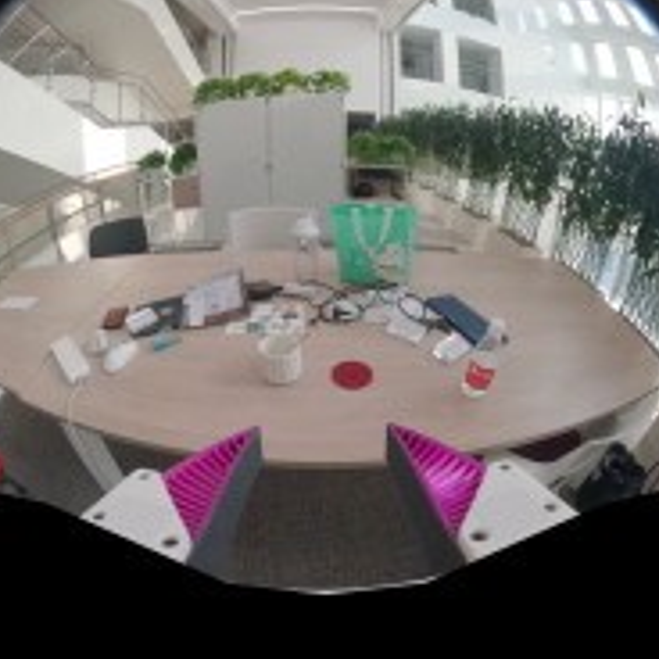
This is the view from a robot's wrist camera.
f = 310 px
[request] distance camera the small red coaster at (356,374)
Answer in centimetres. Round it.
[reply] 67 centimetres
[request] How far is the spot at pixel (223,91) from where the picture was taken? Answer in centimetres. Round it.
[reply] 225 centimetres
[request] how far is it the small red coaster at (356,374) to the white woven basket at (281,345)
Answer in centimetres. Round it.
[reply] 17 centimetres
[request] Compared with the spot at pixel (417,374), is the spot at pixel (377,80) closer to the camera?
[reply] No
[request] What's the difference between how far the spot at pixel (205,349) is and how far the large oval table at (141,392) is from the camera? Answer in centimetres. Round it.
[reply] 14 centimetres
